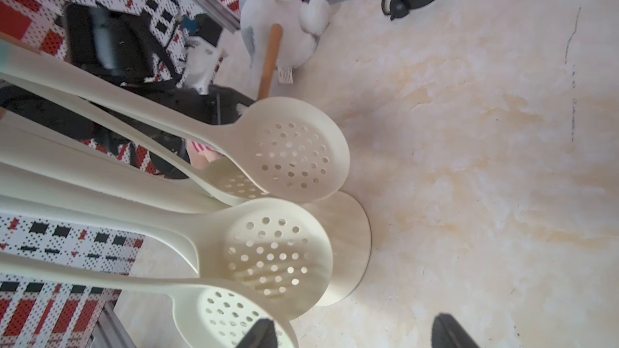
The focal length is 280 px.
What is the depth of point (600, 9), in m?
0.29
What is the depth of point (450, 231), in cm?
29.6
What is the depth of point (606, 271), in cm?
22.2
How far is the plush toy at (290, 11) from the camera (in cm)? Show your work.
Real size ≈ 15.7 cm
Opposite edges: (241, 27), (326, 1)
Size in the image = √((326 - 241)² + (27 - 1)²) = 89 px
Distance from the camera = focal length · real size / size in the image = 280 · 15.7 / 89 = 49.4 cm
